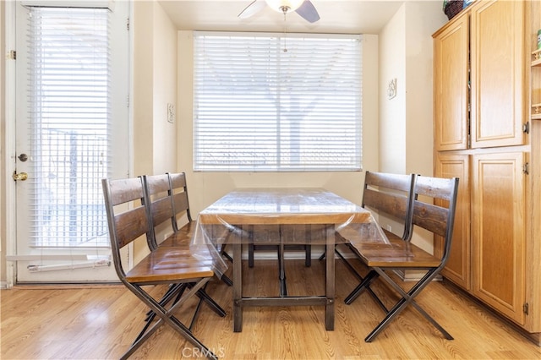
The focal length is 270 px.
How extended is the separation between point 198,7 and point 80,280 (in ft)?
8.55

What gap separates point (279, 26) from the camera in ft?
8.93

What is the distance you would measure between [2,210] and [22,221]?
176 mm

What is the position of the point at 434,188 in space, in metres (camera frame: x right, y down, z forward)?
(1.00, 0.05, 1.64)

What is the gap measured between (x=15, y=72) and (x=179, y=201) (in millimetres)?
1715

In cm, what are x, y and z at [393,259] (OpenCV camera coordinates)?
(71, 46, 156)

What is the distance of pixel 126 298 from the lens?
2.07 meters

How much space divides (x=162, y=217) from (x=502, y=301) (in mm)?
2287

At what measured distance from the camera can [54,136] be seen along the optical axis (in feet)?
7.38

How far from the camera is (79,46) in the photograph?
2242 millimetres

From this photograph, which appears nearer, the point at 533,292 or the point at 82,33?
the point at 533,292

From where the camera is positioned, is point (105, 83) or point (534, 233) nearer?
point (534, 233)

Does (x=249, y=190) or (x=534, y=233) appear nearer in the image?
(x=534, y=233)

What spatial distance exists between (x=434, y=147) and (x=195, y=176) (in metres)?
2.28

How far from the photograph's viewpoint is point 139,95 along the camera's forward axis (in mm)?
2266

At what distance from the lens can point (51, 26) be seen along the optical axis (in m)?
2.24

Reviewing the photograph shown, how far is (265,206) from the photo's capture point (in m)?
1.55

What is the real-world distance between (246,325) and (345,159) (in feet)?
6.26

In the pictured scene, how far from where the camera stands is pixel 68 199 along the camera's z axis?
225 cm

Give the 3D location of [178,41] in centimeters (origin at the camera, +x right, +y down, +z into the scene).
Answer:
(-95, -143, 279)

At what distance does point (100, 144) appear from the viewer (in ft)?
7.43
